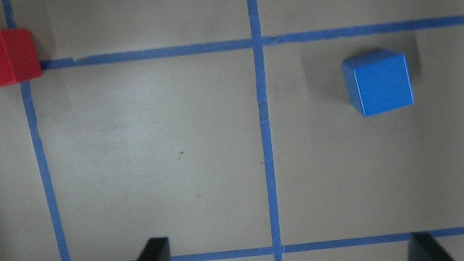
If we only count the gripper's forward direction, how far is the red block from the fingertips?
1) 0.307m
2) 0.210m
2) 0.210m
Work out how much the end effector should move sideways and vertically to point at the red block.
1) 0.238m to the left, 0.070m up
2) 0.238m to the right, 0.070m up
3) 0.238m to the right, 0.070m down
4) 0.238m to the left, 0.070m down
1) 0.238m to the left, 0.070m up
